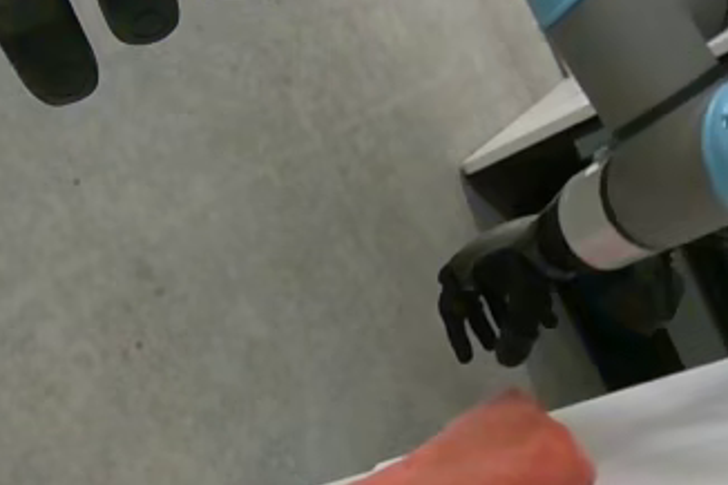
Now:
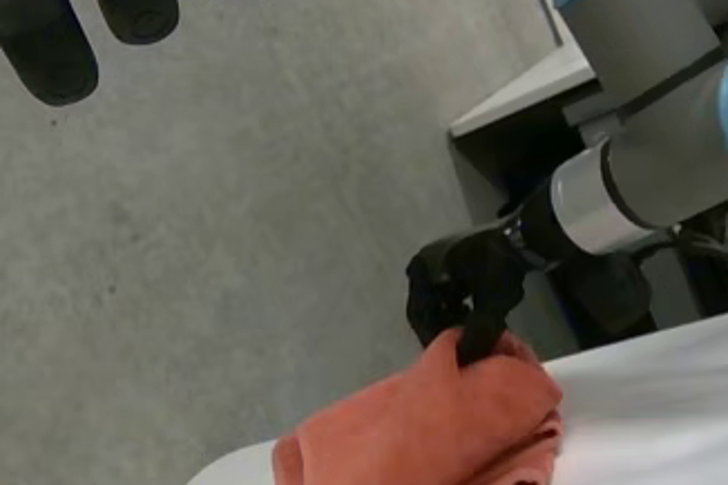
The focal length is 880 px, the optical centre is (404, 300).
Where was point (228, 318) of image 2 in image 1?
[254, 368]
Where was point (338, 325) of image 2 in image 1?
[362, 368]
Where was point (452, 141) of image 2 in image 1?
[465, 179]
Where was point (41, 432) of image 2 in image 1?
out of view
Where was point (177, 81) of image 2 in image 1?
[195, 134]
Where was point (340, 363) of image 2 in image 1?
[365, 407]
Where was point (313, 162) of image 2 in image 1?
[330, 206]
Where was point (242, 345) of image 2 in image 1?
[268, 394]
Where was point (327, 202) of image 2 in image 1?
[345, 246]
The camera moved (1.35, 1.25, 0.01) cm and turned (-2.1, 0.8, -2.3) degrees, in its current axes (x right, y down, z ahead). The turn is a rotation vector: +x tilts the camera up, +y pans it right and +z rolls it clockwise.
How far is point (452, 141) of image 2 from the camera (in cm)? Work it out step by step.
Match in image 1: (465, 179)
Lens distortion: small
With the camera's turn undone = (465, 179) rotated by (2.1, -0.8, 2.3) degrees = (458, 148)
Parallax in y = 148 − 141 = 7 px, too small to triangulate
Depth ≈ 176.5 cm
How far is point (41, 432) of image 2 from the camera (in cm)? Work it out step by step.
Match in image 1: out of view, so can't triangulate
Depth ≈ 77.7 cm
